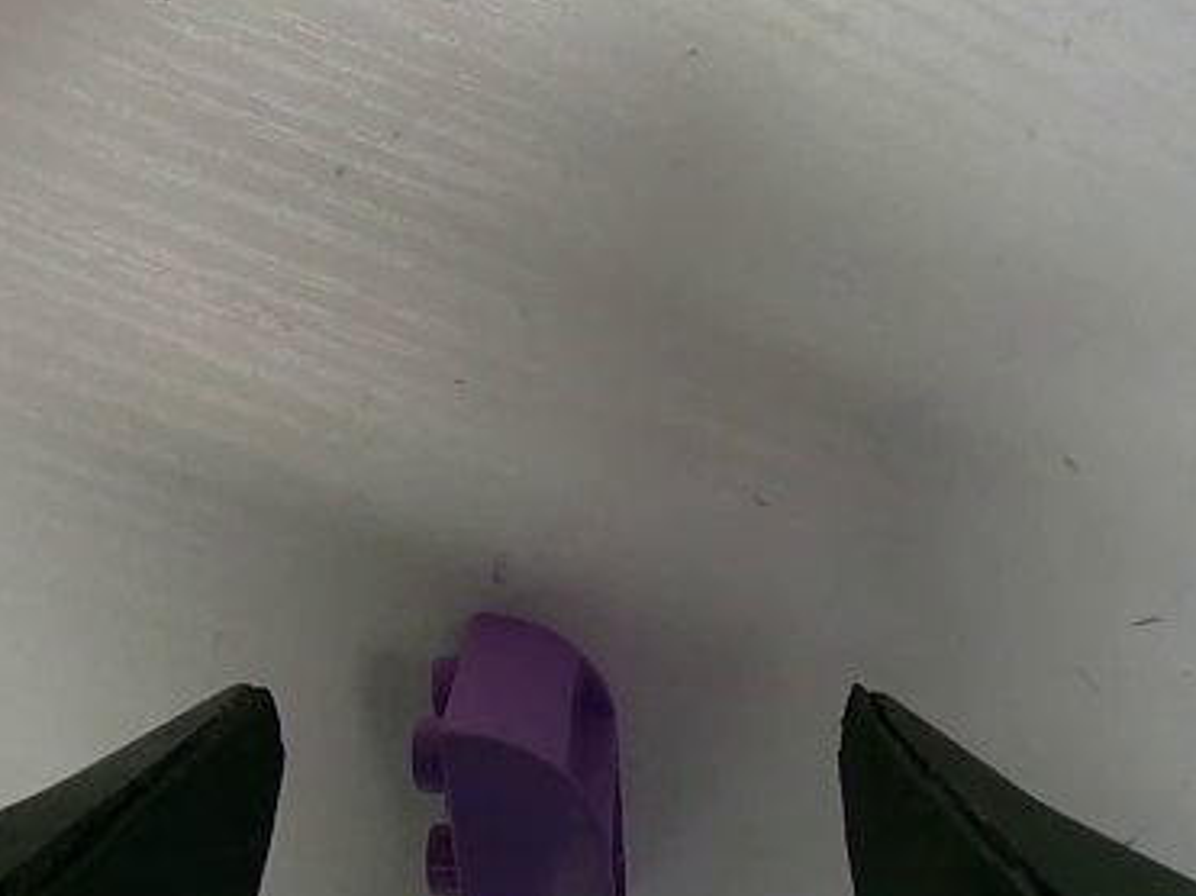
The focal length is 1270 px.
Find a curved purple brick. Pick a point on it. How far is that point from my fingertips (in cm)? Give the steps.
Where the fingertips would meet: pixel (556, 717), depth ≈ 14.9 cm
Curved purple brick: pixel (530, 868), depth ≈ 15.2 cm
Forward = object depth − fingertip depth = 15.2 − 14.9 = 0.3 cm
Right of the fingertips ≈ -0.3 cm
Down from the fingertips ≈ 1.9 cm
Distance = √(forward² + right² + down²) = √(0.3² + (-0.3)² + 1.9²) = 1.9 cm
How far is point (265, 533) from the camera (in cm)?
16.9
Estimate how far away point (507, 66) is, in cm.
14.4
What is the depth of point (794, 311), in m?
0.155
